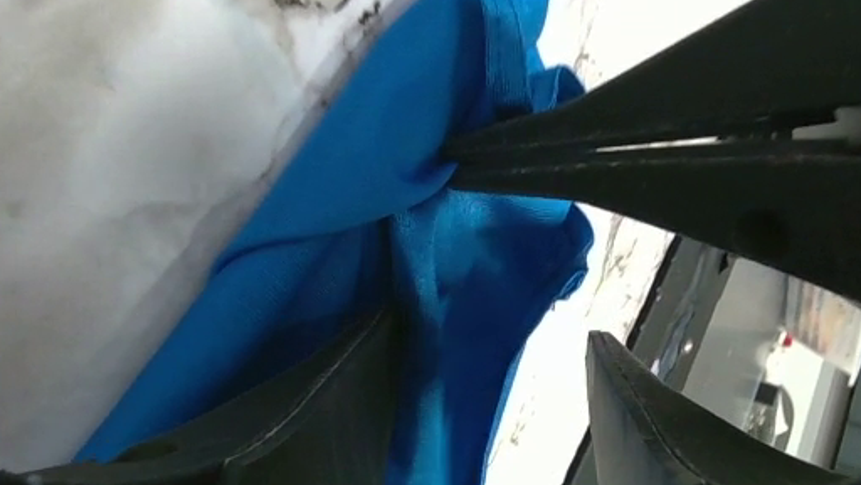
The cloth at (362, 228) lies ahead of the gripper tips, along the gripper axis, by 0.4 inches.
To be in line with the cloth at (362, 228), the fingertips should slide 1.0 inches to the left.
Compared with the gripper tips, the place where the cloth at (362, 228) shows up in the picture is higher.
